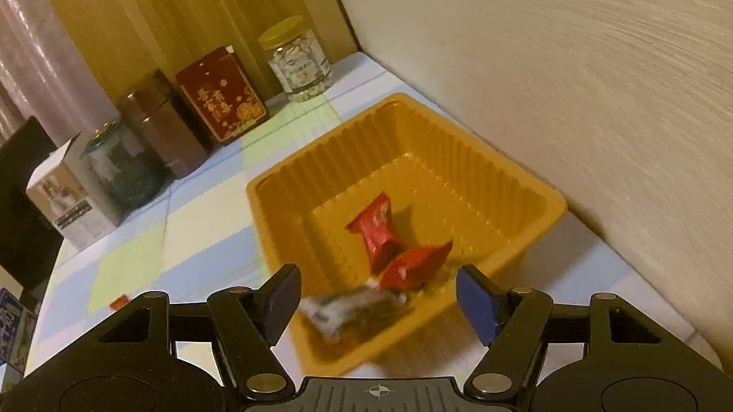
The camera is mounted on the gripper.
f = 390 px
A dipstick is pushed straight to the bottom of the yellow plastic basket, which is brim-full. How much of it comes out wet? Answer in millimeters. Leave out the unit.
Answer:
66
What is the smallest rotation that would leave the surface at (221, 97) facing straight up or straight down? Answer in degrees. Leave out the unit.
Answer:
89
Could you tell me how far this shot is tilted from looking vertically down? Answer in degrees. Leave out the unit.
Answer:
50
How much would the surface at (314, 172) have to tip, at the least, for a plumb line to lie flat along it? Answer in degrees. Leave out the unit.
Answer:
15
